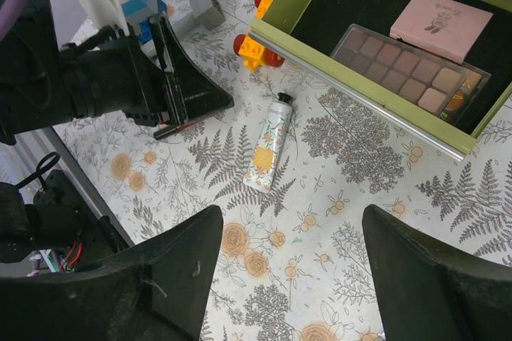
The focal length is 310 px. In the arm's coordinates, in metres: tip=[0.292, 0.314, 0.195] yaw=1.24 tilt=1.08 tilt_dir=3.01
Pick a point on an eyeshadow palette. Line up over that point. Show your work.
Eyeshadow palette: at (419, 76)
Going straight down, the gripper lands at: (355, 219)
Gap right in the picture ~ 0.071 m
Gap up in the picture ~ 0.129 m
Picture right, in the arm's axes = (cos(yaw), sin(yaw)) = (cos(1.24), sin(1.24)) = (0.325, 0.946)
Picture up, in the arm's axes = (-sin(yaw), cos(yaw)) = (-0.946, 0.325)
Move = gap right * picture right + gap up * picture up = 0.071 * (0.325, 0.946) + 0.129 * (-0.946, 0.325) = (-0.099, 0.109) m
Target = tip + move = (0.292, 0.314) + (-0.099, 0.109) = (0.193, 0.423) m
Length of the move = sqrt((-0.099)**2 + 0.109**2) = 0.147 m
Lined up to begin with (within 0.02 m)? 0.147 >= 0.02, so no
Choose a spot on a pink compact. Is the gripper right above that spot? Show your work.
Pink compact: at (440, 25)
Going straight down, the gripper lands at: (355, 219)
Gap right in the picture ~ 0.092 m
Gap up in the picture ~ 0.175 m
Picture right, in the arm's axes = (cos(yaw), sin(yaw)) = (cos(1.24), sin(1.24)) = (0.325, 0.946)
Picture up, in the arm's axes = (-sin(yaw), cos(yaw)) = (-0.946, 0.325)
Move = gap right * picture right + gap up * picture up = 0.092 * (0.325, 0.946) + 0.175 * (-0.946, 0.325) = (-0.136, 0.144) m
Target = tip + move = (0.292, 0.314) + (-0.136, 0.144) = (0.156, 0.458) m
Length of the move = sqrt((-0.136)**2 + 0.144**2) = 0.198 m
Lined up (within 0.02 m)? 0.198 >= 0.02, so no
